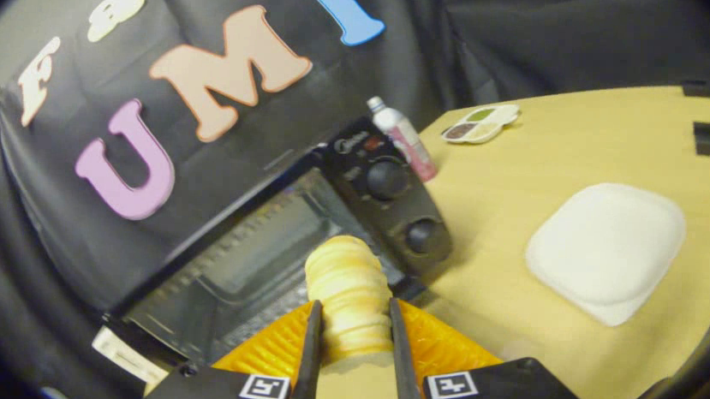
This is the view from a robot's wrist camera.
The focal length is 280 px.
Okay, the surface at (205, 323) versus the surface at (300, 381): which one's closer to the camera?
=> Out of the surface at (205, 323) and the surface at (300, 381), closest to the camera is the surface at (300, 381).
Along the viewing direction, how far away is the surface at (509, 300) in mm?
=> The z-distance from the camera to the surface at (509, 300) is 215 mm.
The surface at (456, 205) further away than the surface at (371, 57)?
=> no
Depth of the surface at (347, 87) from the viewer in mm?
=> In camera coordinates, the surface at (347, 87) has a depth of 706 mm.
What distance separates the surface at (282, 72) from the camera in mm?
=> From where the picture was taken, the surface at (282, 72) is about 640 mm away.
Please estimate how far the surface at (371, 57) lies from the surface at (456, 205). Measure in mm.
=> The straight-line distance between the surface at (371, 57) and the surface at (456, 205) is 572 mm.
